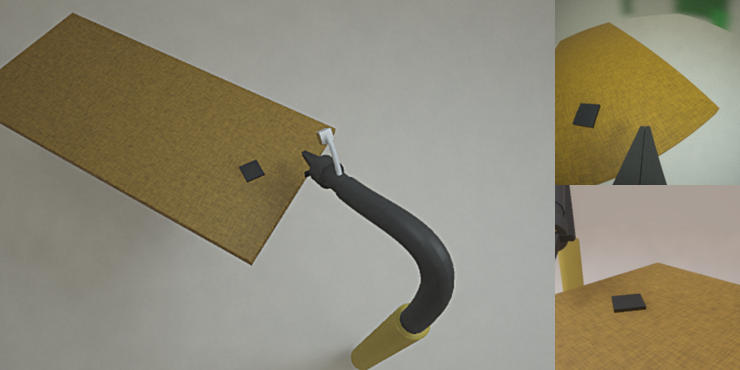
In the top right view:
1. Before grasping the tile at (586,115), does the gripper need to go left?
Yes
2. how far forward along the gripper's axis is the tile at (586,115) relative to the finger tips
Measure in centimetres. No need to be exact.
About 7 centimetres
